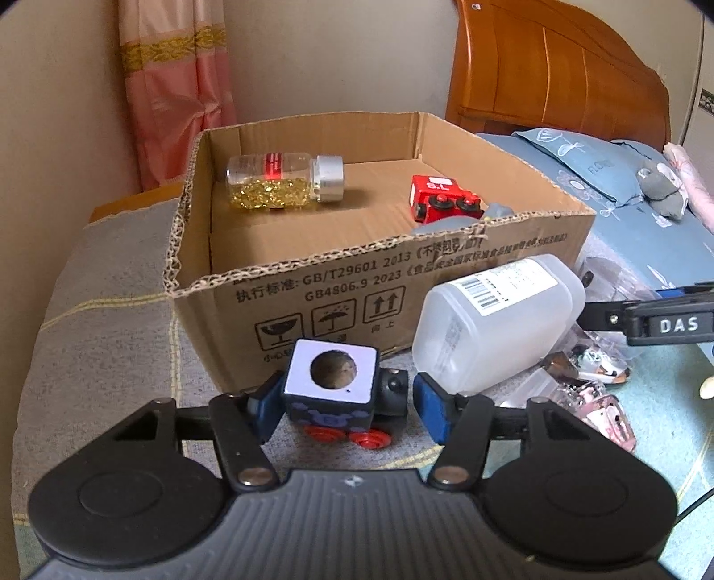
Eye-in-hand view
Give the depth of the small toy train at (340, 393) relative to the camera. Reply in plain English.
The range from the camera to the small toy train at (340, 393) is 11cm.
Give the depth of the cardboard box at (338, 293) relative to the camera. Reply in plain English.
The range from the camera to the cardboard box at (338, 293) is 13cm.
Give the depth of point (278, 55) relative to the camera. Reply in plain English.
The range from the camera to point (278, 55) is 75cm.
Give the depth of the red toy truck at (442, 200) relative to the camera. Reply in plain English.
The range from the camera to the red toy truck at (442, 200) is 22cm.
